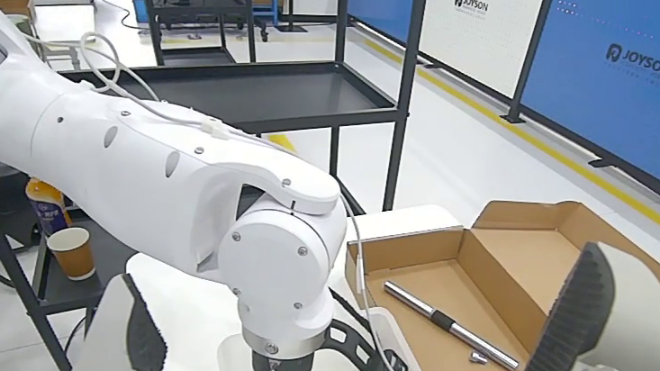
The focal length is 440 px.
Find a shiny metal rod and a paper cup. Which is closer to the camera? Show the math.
Shiny metal rod: at (395, 291), depth ≈ 63.2 cm
Paper cup: at (71, 245), depth ≈ 77.4 cm
Depths: 63.2 < 77.4
Closer: shiny metal rod
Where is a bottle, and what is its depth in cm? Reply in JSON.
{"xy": [47, 202], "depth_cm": 79.5}
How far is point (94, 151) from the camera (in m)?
0.27
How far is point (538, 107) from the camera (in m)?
2.43
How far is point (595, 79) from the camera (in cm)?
211.6
